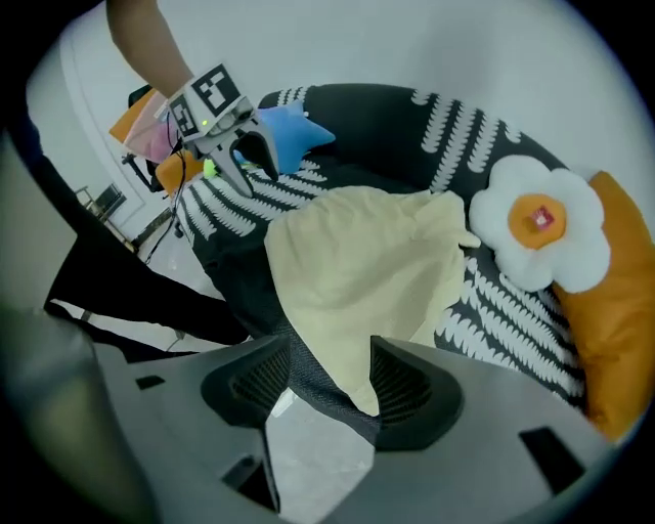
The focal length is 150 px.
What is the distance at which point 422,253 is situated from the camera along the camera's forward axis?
22.1 cm

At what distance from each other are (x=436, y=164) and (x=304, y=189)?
378 millimetres

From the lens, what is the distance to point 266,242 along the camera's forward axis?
0.907 ft

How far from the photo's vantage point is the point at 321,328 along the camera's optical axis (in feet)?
0.662

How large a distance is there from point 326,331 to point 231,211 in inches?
15.15

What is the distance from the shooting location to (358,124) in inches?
15.87

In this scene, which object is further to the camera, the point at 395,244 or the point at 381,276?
the point at 395,244

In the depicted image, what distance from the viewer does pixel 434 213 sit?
10.93 inches

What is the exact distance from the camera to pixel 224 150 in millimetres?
164

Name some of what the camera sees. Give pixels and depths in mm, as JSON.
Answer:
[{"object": "shorts", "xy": [358, 267], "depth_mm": 247}]

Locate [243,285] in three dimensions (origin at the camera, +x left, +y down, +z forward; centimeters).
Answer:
(15.7, 4.4, 26.2)

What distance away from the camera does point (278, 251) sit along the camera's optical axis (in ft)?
0.866

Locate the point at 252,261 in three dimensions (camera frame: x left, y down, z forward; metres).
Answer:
(0.145, 0.001, 0.277)

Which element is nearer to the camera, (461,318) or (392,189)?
(461,318)

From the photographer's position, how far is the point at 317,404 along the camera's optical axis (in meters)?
0.167

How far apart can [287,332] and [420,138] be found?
0.557 meters

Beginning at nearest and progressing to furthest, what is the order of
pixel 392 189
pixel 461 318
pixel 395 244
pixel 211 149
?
1. pixel 211 149
2. pixel 461 318
3. pixel 395 244
4. pixel 392 189

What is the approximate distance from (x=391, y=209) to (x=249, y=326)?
34.2 cm
